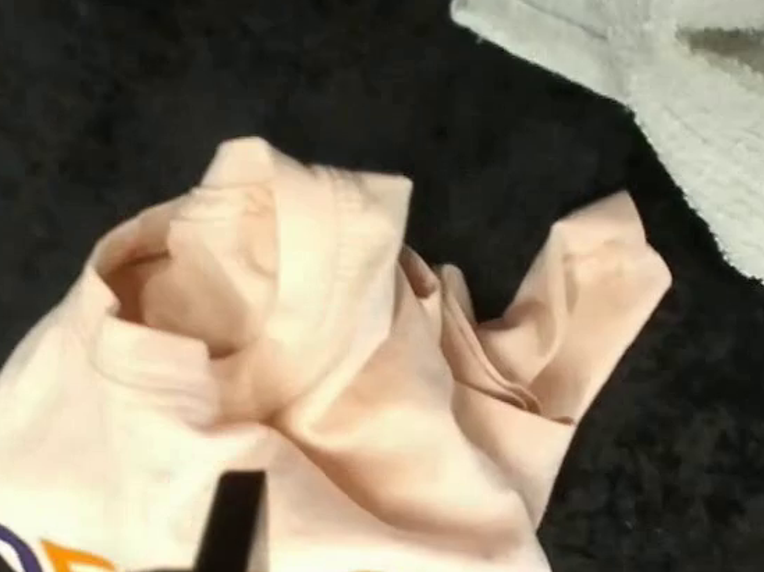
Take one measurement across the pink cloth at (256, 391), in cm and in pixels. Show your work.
Physical size: about 17.1 cm
Edge pixels: (15, 349), (566, 446)
Size in pixels = sqrt((566 - 15)^2 + (446 - 349)^2) = 559 px
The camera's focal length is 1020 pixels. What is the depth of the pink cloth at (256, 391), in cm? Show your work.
Depth = focal length * physical size / size in pixels = 1020 * 17.1 / 559 = 31.2 cm
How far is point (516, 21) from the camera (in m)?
0.297
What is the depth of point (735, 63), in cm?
26.5
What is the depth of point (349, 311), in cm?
29.4
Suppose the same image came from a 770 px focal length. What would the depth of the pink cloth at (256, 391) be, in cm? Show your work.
Depth = focal length * physical size / size in pixels = 770 * 17.1 / 559 = 23.6 cm
